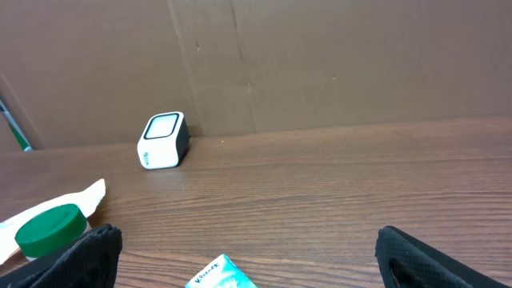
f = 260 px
The move that takes the tool tip to the teal packet, in its own frame, is 34mm left, 162mm down and 112mm forward.
The left-right offset of the green-lidded jar with respect to the end effector is 229mm left.
The estimated depth of the green-lidded jar from the camera is 297mm.
